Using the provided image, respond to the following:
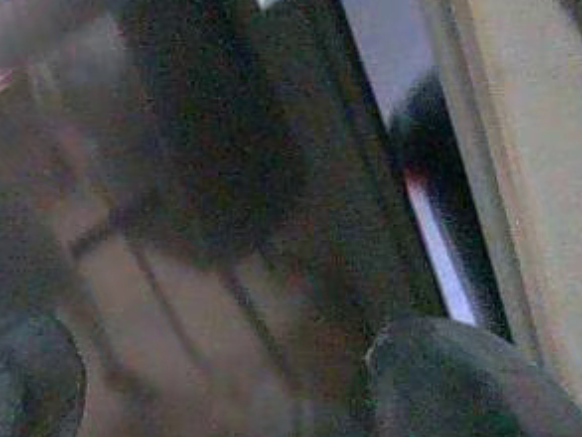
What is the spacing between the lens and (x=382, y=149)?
72.0cm

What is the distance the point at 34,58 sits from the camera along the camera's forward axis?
546 mm

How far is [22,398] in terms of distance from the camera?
0.07m

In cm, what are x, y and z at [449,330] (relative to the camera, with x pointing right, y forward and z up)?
(1.7, 9.3, -1.3)

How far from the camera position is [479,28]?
57.1 centimetres

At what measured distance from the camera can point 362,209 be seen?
0.72 m

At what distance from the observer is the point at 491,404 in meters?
0.08

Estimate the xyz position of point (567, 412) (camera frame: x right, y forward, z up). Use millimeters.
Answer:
(25, 78, -18)

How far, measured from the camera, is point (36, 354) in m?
0.08

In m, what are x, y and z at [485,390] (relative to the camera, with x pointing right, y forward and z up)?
(0.018, 0.080, -0.017)

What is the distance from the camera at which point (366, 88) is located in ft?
2.29

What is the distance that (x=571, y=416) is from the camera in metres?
0.08
